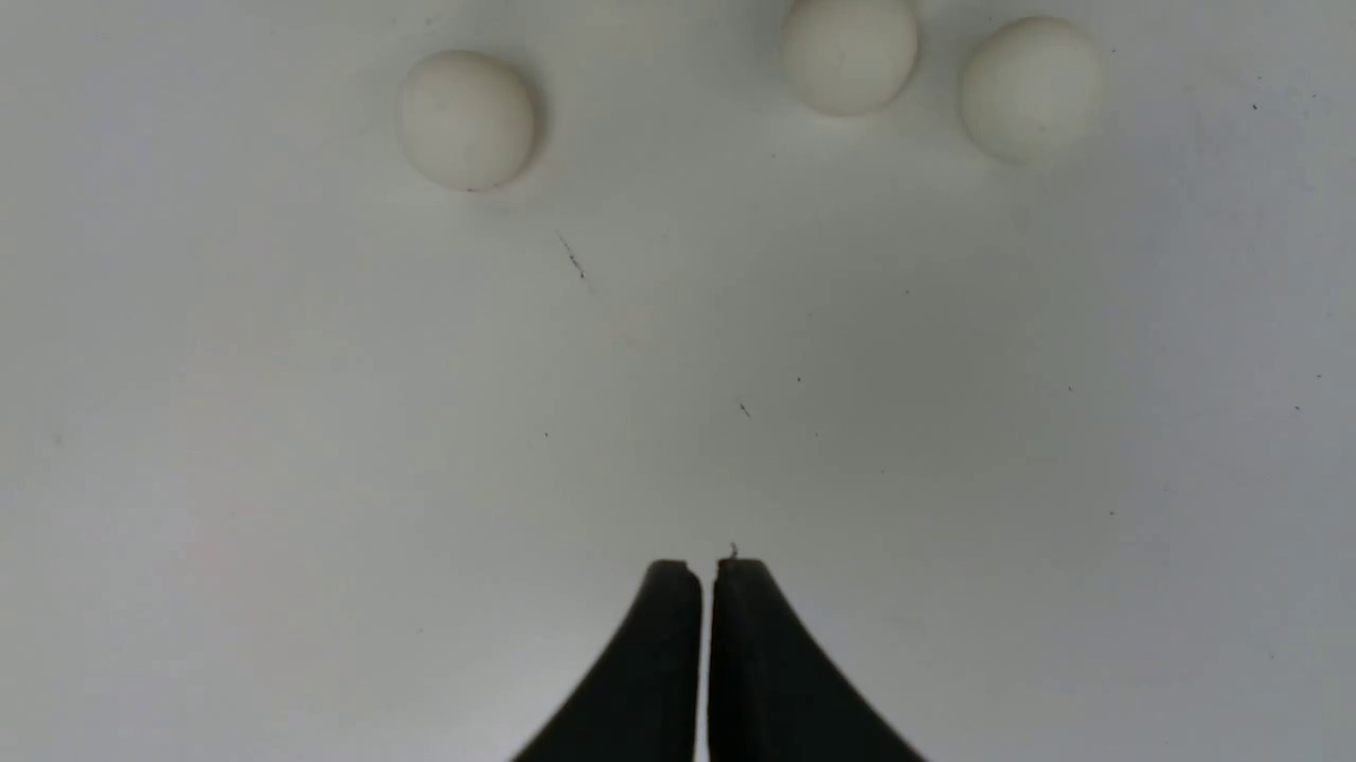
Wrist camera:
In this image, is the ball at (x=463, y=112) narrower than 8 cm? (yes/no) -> yes
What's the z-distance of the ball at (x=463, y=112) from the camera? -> 10.6 in
